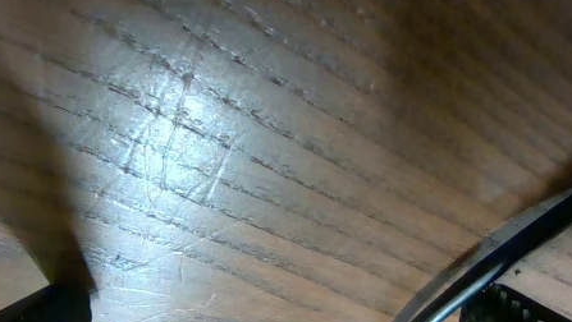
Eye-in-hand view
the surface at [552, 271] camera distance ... 0.100 metres
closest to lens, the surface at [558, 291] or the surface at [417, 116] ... The surface at [417, 116]
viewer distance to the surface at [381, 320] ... 0.111 metres
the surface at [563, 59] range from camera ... 0.061 metres
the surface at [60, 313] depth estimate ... 0.090 metres
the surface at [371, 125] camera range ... 0.067 metres
